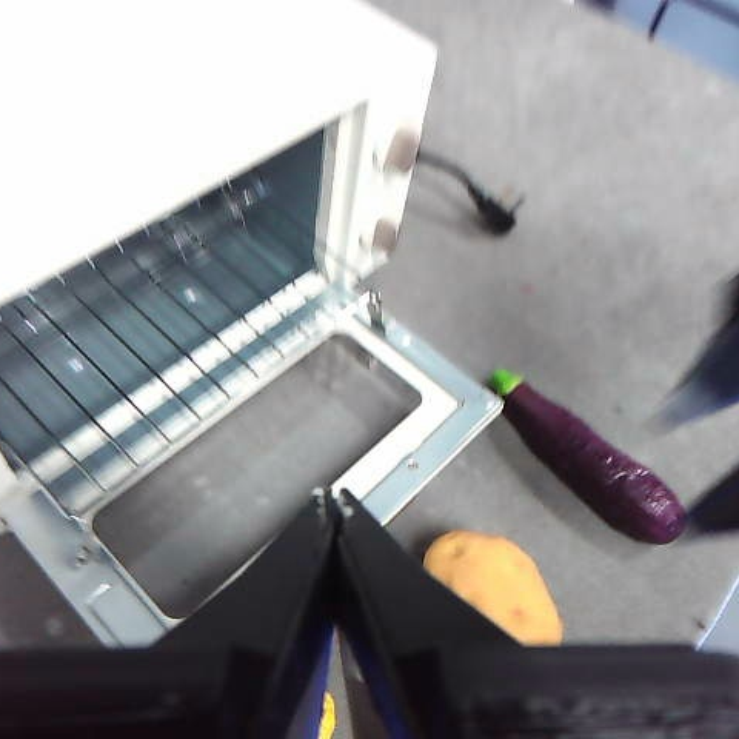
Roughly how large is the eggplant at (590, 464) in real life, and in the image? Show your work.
True size: about 16.5 cm
Endpoints: (491, 379), (675, 536)
Size in pixels = sqrt((675 - 491)^2 + (536 - 379)^2) = 242 px
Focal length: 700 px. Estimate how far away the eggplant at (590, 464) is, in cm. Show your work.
Depth = focal length * true size / size in pixels = 700 * 16.5 / 242 = 47.7 cm
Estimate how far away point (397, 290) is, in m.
0.611
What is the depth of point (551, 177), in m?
0.718
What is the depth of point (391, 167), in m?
0.483
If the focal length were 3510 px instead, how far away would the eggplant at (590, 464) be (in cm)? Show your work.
Depth = focal length * true size / size in pixels = 3510 * 16.5 / 242 = 239.3 cm
